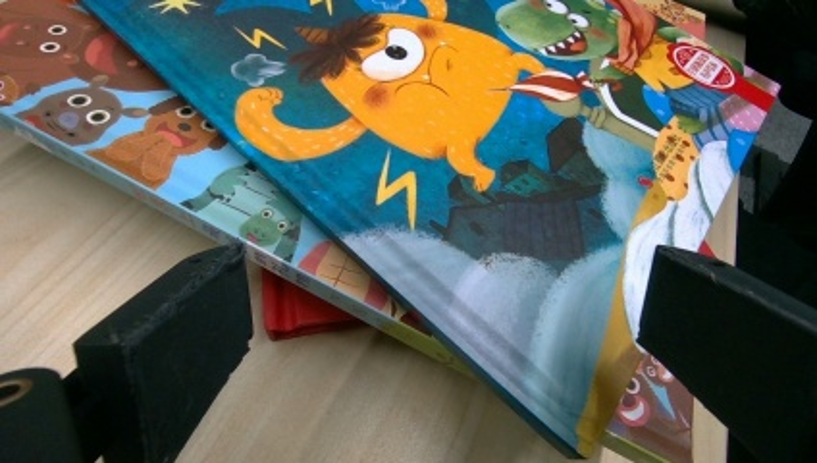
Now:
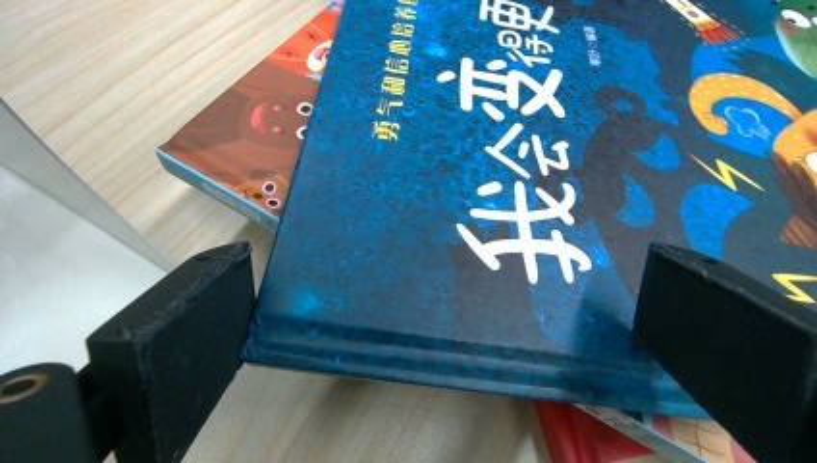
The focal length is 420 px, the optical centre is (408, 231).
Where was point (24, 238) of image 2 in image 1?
out of view
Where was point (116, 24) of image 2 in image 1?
out of view
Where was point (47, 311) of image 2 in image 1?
out of view
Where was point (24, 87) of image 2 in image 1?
out of view
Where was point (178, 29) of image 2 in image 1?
out of view
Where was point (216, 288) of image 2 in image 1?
on the gripper
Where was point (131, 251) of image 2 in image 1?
out of view
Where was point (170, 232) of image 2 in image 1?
out of view
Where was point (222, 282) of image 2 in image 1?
on the gripper
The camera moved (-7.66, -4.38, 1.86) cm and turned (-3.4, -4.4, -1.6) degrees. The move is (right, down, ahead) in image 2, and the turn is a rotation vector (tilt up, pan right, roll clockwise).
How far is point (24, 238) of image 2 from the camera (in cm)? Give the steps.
Same point in image 1: out of view, so can't triangulate
Depth by eye ≈ 14.0 cm
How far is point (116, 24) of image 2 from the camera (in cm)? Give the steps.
Same point in image 1: out of view, so can't triangulate
Depth by eye ≈ 19.8 cm
